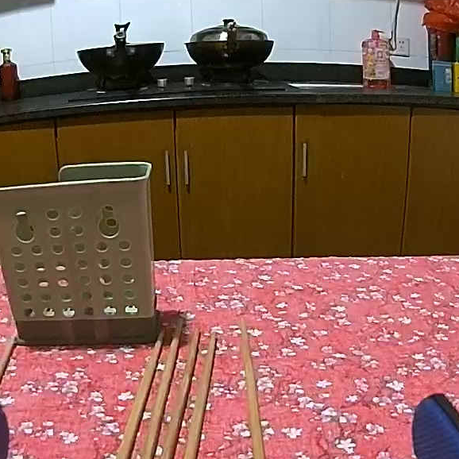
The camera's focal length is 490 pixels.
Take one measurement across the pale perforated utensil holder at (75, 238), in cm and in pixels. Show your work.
Physical size: about 15.8 cm
Edges: (66, 165), (76, 344)
Size in pixels = sqrt((76 - 66)^2 + (344 - 165)^2) = 179 px
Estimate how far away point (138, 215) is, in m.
0.372
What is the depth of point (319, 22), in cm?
189.9
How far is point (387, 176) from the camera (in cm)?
159.9
